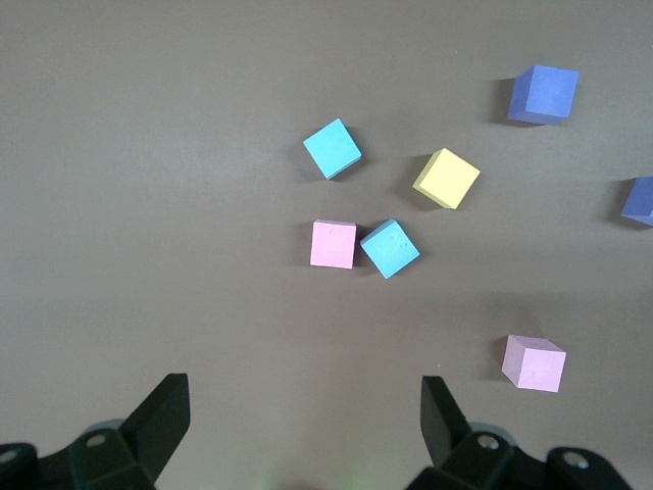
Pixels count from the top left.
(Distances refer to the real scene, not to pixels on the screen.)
From the spot at column 146, row 153 to the spot at column 58, row 208 it is 17.2 centimeters.
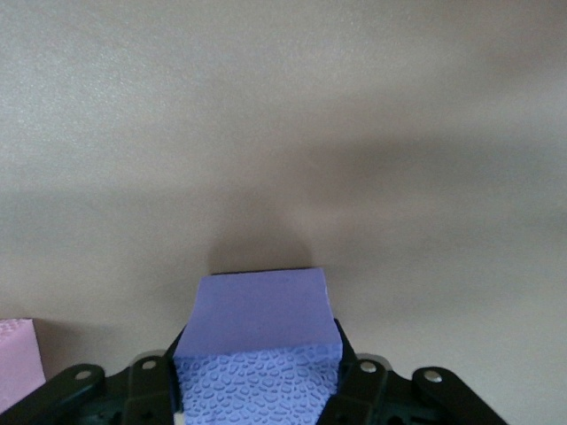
From the spot at column 3, row 154 to the spot at column 237, row 200 it is 10.6 centimeters.
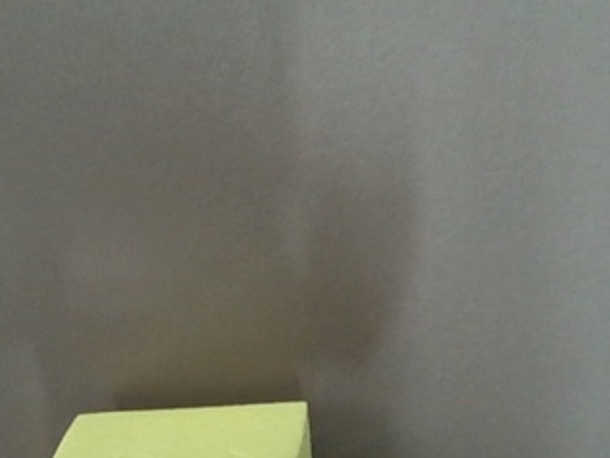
From the spot at column 274, row 20 to the spot at column 381, row 228 it is 5.6 centimeters.
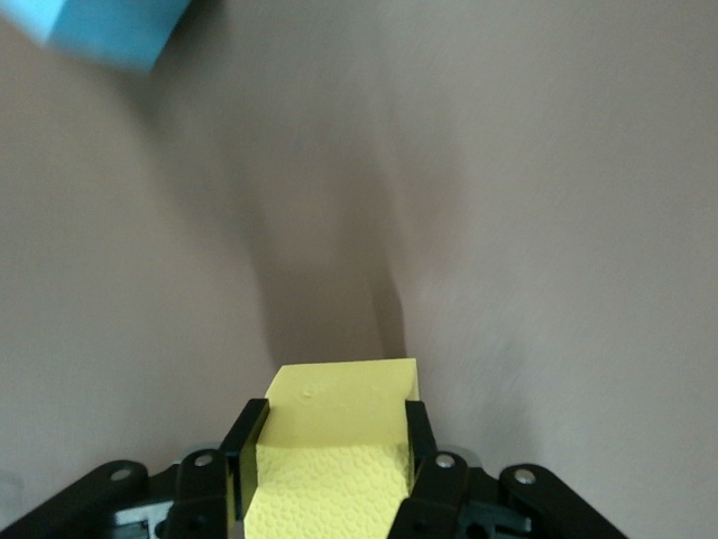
From the spot at column 187, row 408 to the spot at column 378, row 448 it is 15.9 centimeters.
